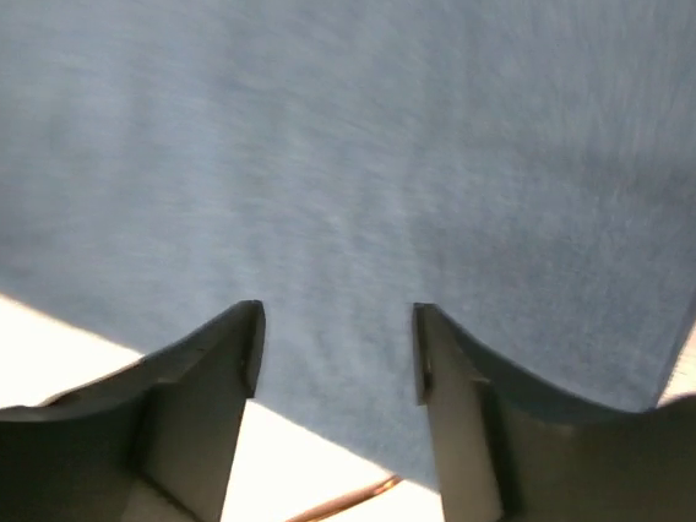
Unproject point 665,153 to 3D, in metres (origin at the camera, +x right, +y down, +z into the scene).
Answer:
(0.118, -0.040, 0.174)

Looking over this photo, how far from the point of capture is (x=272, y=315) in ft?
0.878

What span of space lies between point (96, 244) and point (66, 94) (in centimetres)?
9.2

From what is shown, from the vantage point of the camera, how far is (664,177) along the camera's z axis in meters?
0.176

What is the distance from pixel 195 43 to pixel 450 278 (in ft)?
0.558

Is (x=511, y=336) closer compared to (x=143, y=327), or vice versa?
(x=511, y=336)

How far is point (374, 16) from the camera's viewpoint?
0.200 metres

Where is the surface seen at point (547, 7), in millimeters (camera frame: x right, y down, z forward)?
(74, -94, 175)

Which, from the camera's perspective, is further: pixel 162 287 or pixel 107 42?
pixel 162 287

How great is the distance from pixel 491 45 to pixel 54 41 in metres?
0.241

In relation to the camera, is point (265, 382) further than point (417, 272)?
Yes

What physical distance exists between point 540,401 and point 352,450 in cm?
22.8

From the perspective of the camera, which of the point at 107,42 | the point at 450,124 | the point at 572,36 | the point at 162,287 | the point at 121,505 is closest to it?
the point at 121,505

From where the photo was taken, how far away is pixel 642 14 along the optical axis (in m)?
0.163

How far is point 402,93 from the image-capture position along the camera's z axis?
0.206 metres

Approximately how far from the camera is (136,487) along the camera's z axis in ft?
0.236

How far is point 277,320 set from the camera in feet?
0.877

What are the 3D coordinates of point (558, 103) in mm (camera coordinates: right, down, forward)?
(82, -62, 184)

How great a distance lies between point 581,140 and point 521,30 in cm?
4.9

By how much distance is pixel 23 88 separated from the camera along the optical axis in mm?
289

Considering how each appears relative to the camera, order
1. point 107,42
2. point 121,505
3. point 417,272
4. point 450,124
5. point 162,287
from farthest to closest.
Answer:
point 162,287 → point 107,42 → point 417,272 → point 450,124 → point 121,505

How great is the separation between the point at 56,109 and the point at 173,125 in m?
0.087

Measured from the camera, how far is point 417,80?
0.661 ft
